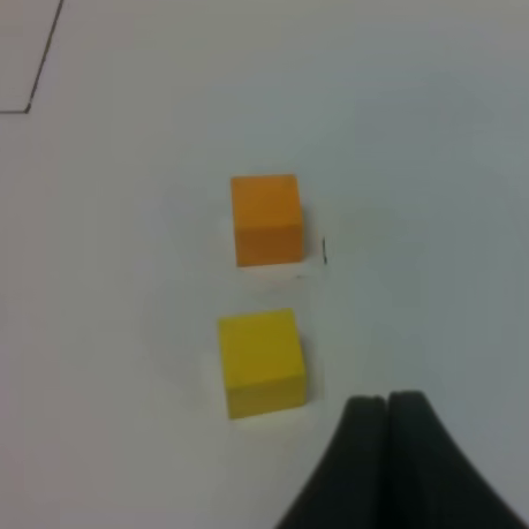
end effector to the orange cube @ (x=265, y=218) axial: 294 millimetres
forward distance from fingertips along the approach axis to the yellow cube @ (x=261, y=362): 213 millimetres
